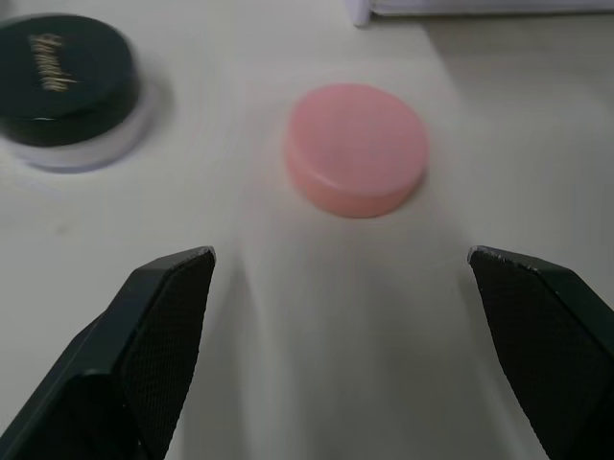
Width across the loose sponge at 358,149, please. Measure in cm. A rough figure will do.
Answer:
5 centimeters
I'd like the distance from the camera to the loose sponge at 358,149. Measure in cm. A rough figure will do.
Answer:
13 centimeters
